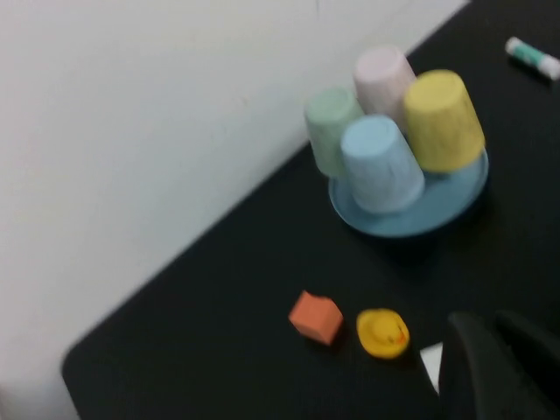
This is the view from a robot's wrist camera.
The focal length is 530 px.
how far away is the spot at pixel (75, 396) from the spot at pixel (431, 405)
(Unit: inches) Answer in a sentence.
The 3D distance between the spot at pixel (431, 405) and the spot at pixel (75, 396) comes to 17.0 inches.
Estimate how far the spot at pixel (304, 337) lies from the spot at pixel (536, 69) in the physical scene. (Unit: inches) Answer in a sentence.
As the crow flies, the spot at pixel (536, 69) to the spot at pixel (304, 337) is 18.4 inches.
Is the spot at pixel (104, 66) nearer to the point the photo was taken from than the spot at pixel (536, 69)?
yes
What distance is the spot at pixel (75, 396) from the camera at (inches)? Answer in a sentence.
Seen from the camera, the spot at pixel (75, 396) lies at a depth of 26.2 inches.
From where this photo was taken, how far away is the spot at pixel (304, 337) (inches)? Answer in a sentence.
The camera is separated from the spot at pixel (304, 337) by 23.2 inches.
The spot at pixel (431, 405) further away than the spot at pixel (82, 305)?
no
